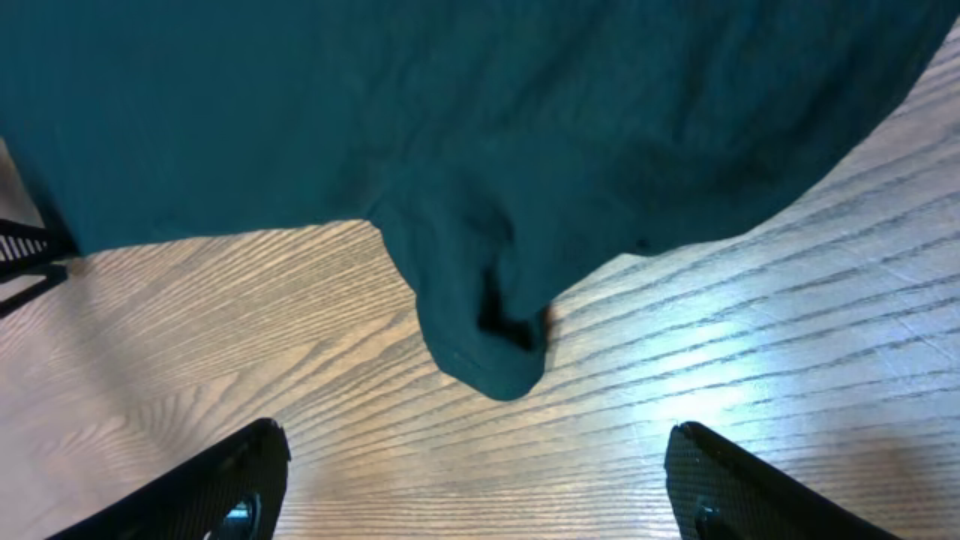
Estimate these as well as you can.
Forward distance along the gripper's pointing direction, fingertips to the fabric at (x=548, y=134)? ~120 millimetres
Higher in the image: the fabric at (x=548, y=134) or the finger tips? the fabric at (x=548, y=134)
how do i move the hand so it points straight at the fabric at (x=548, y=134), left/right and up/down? 27 millimetres to the right, 40 millimetres up
